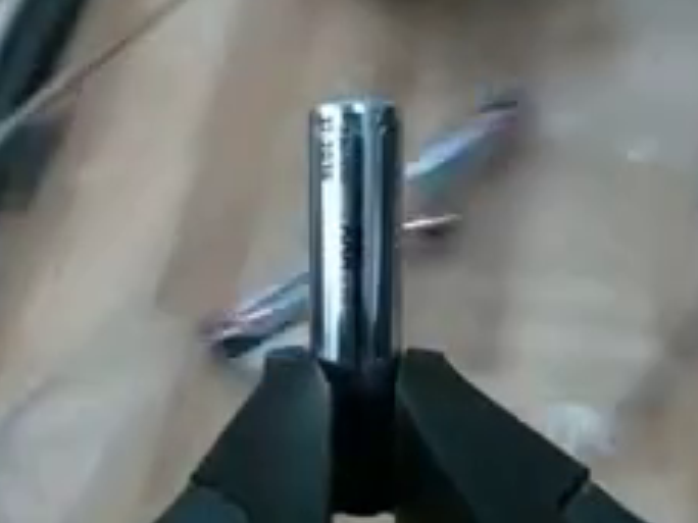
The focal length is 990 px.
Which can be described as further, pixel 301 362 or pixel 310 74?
pixel 310 74

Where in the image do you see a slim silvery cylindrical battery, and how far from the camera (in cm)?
[350, 264], 9.9 cm

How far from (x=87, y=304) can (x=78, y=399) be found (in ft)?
0.11

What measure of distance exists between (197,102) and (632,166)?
15.1 cm

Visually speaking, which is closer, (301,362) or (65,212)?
(301,362)

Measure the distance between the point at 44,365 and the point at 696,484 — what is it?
0.19m

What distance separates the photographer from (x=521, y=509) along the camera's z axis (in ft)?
0.23

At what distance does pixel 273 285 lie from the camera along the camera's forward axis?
31.4 cm

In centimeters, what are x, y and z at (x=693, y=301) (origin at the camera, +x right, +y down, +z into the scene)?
(10.0, 1.1, 29.8)

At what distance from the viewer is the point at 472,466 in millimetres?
78

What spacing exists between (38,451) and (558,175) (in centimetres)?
18.4

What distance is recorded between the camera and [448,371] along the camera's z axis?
0.334 ft

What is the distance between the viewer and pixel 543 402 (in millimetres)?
286

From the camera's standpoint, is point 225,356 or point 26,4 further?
point 26,4

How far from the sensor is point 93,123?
355 millimetres

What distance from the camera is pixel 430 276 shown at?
0.31 metres

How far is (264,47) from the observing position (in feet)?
1.21

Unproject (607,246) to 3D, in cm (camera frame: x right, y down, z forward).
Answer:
(7.8, -0.5, 31.0)
